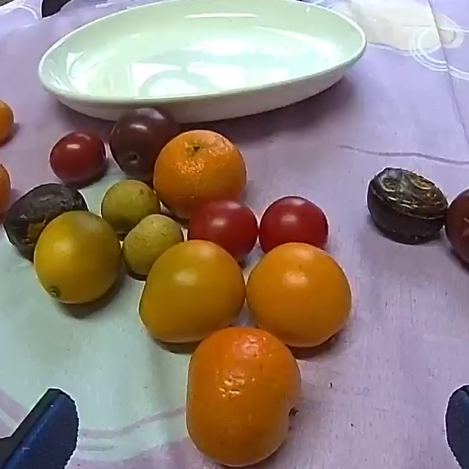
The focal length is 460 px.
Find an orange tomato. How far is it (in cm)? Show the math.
Position in the image: (300, 294)
Edges: (255, 265), (344, 323)
Size in the image = √((344 - 255)² + (323 - 265)²) = 106 px
True size ≈ 3.8 cm
Depth = focal length · true size / size in the image = 460 · 3.8 / 106 = 16.5 cm
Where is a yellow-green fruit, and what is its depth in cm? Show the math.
Position in the image: (156, 234)
Edges: (126, 264), (173, 219)
Size in the image = √((173 - 126)² + (264 - 219)²) = 65 px
True size ≈ 2.8 cm
Depth = focal length · true size / size in the image = 460 · 2.8 / 65 = 19.8 cm
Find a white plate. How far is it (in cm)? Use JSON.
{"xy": [201, 56], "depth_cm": 35.7}
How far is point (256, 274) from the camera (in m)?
0.17
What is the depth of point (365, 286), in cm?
19.6
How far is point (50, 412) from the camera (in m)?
0.09
